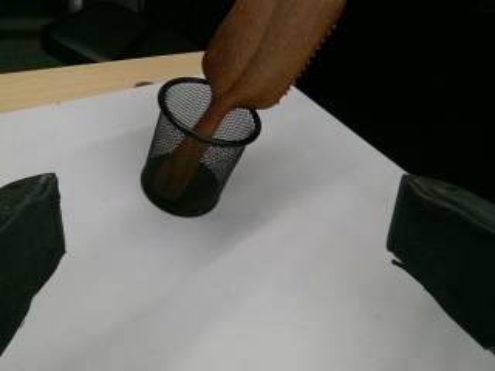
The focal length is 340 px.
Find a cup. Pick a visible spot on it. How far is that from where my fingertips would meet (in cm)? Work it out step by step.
Where the fingertips would meet: pixel (234, 191), depth ≈ 11.2 cm
Cup: pixel (184, 93), depth ≈ 30.7 cm
Ahead = object depth - fingertip depth = 30.7 - 11.2 = 19.5 cm
Right of the fingertips ≈ -2.8 cm
Down from the fingertips ≈ -8.6 cm
Total distance = sqrt(ahead^2 + right^2 + down^2) = sqrt(19.5^2 + (-2.8)^2 + (-8.6)^2) = 21.5 cm
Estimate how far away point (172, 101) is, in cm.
29.9
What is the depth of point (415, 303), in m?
0.336
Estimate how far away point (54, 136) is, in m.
0.341
